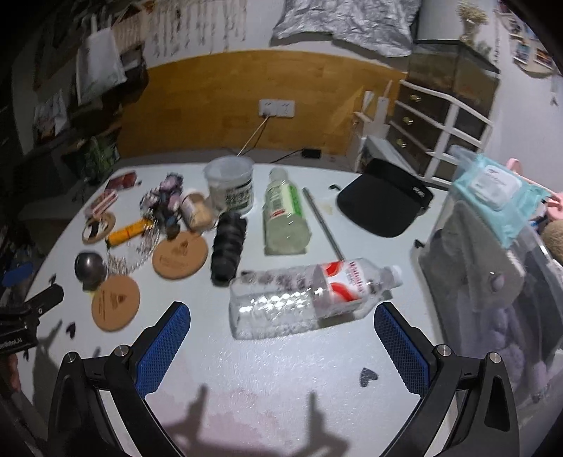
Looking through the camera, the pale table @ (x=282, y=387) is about twenty centimetres away.
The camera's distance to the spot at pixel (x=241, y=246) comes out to thirty-one centimetres.
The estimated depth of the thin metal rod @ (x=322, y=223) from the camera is thirty-nine centimetres.
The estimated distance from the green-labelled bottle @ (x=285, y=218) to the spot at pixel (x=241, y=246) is seven centimetres.
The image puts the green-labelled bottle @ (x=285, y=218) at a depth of thirty-one centimetres.
